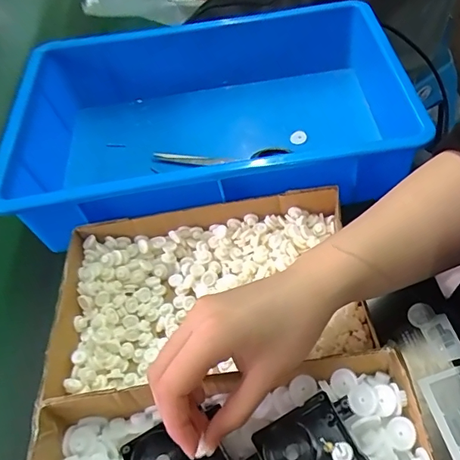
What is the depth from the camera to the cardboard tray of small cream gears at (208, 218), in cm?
41.9
